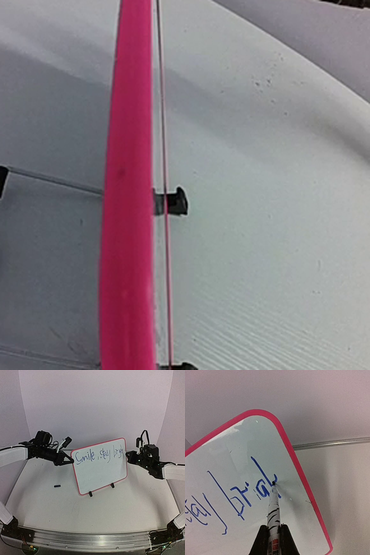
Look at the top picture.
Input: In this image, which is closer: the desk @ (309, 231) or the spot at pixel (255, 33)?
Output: The desk @ (309, 231) sits closer.
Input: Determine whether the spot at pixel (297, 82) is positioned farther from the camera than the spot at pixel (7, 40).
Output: Yes.
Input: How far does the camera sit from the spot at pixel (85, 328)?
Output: About 31.2 centimetres.
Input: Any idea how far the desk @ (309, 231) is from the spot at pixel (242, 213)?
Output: It's about 8.5 centimetres.
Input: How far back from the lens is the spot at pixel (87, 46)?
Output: Somewhere near 50.0 centimetres.
